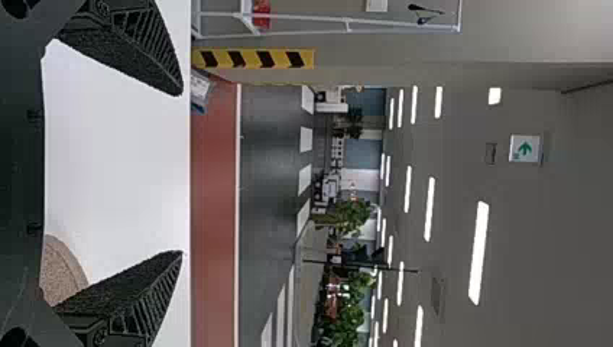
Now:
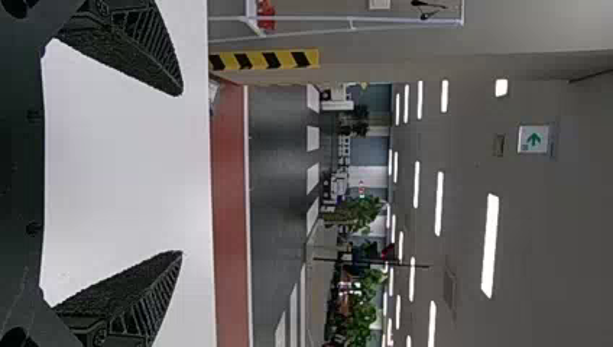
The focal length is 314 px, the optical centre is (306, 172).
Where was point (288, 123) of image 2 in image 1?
[281, 123]
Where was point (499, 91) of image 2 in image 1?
[492, 100]
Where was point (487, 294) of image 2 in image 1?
[475, 300]
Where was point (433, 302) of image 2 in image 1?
[420, 307]
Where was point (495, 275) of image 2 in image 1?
[482, 282]
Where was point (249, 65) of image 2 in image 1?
[243, 63]
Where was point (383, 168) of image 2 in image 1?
[375, 172]
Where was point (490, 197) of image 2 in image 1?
[480, 204]
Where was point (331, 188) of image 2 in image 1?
[323, 190]
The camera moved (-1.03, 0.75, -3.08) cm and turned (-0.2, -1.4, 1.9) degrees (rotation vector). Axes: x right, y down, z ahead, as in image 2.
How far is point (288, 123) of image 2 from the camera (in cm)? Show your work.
Match in image 1: (281, 123)
Lens distortion: small
Without the rotation = (281, 123) rotated by (0.2, 1.4, -1.9) degrees = (287, 123)
Disparity in x = 287 - 288 = -1 px, too small to triangulate
Depth by eye ≈ 489.6 cm
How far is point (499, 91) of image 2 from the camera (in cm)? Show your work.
Match in image 1: (492, 100)
Lens distortion: small
Without the rotation = (492, 100) rotated by (0.2, 1.4, -1.9) degrees = (500, 91)
Disparity in x = 500 - 499 = 1 px, too small to triangulate
Depth by eye ≈ 356.7 cm
